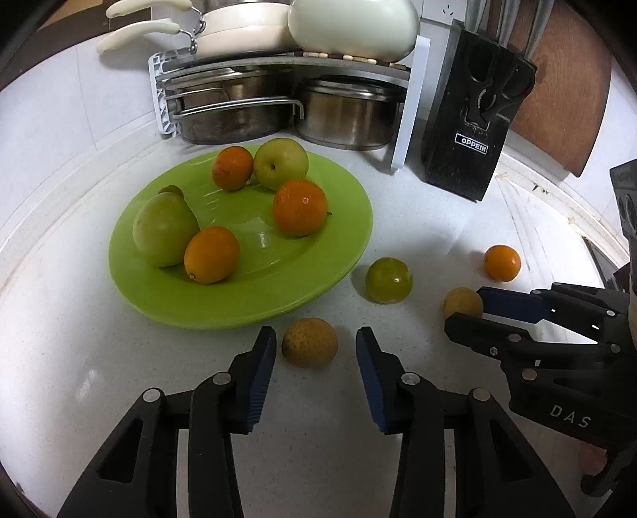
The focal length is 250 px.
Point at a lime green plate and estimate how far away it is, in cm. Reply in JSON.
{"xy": [282, 272], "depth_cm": 15.1}
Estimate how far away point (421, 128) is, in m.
0.37
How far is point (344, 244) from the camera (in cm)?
16.3
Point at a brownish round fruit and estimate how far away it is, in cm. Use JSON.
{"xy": [310, 342], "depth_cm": 11.3}
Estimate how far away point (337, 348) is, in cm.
11.9
